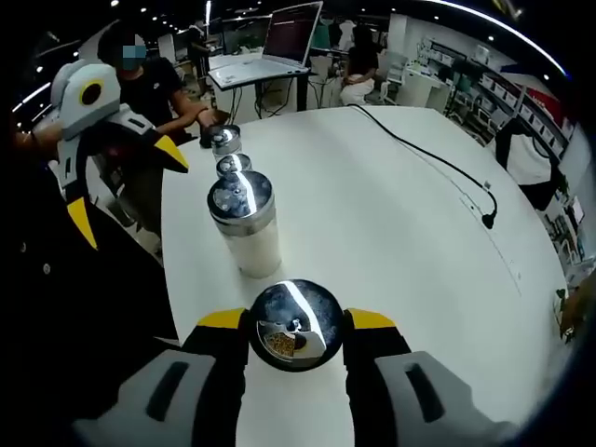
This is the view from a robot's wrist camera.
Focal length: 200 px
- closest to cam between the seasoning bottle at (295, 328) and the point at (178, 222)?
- From the camera's viewpoint, the closer of the seasoning bottle at (295, 328) and the point at (178, 222) is the seasoning bottle at (295, 328).
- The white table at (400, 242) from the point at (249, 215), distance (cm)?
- Straight-line distance, the white table at (400, 242) to the point at (249, 215): 22.9 cm.
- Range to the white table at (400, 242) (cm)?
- The distance from the camera to the white table at (400, 242) is 26.0 cm.
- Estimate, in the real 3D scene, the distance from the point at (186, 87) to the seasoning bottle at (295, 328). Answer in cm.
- Going straight from the point at (186, 87) to the seasoning bottle at (295, 328) covers 425.0 cm.
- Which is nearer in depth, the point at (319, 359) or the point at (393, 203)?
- From the camera's viewpoint, the closer of the point at (319, 359) and the point at (393, 203) is the point at (319, 359).
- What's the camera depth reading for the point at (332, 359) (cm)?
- The estimated depth of the point at (332, 359) from the camera is 17.3 cm.
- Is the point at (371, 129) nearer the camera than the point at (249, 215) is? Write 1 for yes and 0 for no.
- 0
